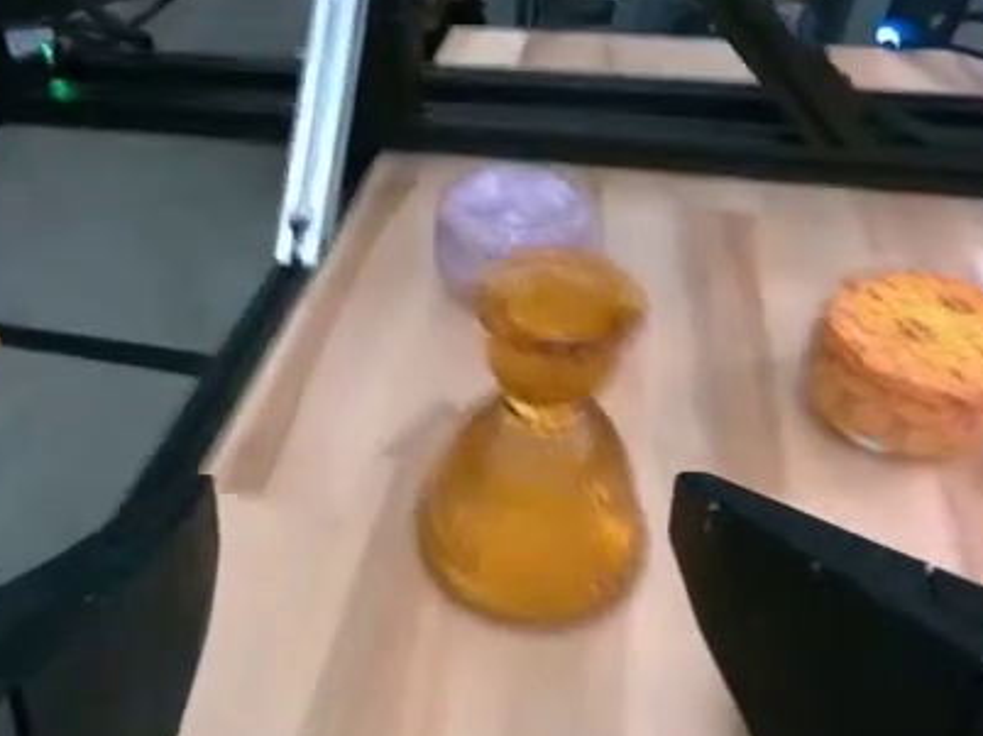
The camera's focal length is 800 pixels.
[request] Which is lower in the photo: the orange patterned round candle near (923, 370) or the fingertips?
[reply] the fingertips
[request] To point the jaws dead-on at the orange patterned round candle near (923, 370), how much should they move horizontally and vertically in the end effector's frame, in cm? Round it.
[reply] right 15 cm, then down 2 cm
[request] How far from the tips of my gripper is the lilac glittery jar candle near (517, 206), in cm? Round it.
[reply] 22 cm
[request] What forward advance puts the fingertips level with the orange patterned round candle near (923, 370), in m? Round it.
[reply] 0.12 m
